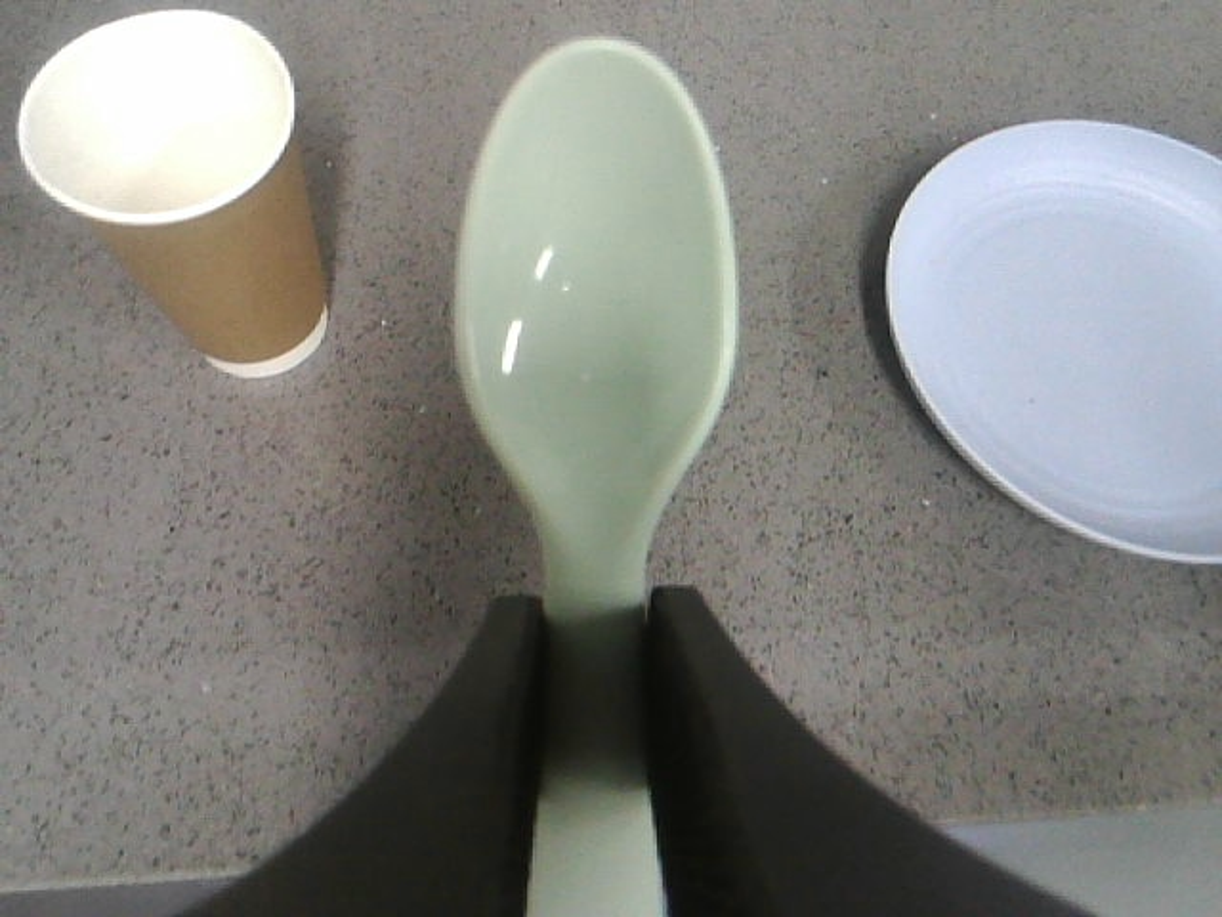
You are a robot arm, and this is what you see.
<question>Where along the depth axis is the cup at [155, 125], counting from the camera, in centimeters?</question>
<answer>35.5 centimeters.</answer>
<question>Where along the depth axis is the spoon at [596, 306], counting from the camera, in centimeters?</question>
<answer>14.5 centimeters.</answer>
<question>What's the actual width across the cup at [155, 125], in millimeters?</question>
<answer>79 millimeters.</answer>
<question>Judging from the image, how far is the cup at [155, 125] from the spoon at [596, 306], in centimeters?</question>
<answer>28.2 centimeters.</answer>
